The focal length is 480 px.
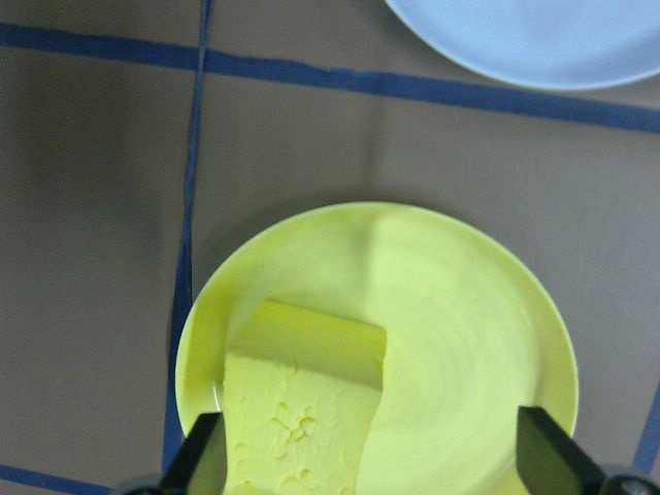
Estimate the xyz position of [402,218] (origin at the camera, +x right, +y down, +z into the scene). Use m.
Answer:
(0.031, -0.013, 0.218)

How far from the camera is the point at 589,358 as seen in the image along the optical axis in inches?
9.17

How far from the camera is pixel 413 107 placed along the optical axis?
21.5 cm

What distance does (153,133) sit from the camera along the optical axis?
0.229 m

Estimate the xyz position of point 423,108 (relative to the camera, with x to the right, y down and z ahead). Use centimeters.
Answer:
(4.0, -6.2, 21.5)

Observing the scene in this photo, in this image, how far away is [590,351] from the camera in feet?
0.761

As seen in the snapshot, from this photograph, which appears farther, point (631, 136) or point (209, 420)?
point (631, 136)

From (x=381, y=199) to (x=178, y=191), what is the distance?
9.9 cm

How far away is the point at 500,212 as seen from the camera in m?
0.222

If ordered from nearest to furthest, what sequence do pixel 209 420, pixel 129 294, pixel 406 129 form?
pixel 209 420 < pixel 406 129 < pixel 129 294

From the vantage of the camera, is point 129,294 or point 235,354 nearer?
point 235,354

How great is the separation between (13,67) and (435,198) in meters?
0.212

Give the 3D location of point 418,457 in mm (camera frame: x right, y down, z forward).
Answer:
(44, 110, 249)

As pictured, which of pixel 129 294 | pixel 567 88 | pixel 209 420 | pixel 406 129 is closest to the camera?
pixel 209 420

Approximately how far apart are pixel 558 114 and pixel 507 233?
0.056 metres

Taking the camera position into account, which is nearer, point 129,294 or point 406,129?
point 406,129

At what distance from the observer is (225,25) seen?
0.708 ft

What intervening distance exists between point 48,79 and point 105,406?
0.173m

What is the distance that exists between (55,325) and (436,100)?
228mm

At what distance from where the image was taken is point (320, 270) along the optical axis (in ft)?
0.759

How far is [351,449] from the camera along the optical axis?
0.202 metres

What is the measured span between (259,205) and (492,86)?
12.0cm

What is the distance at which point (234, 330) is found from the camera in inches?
9.25
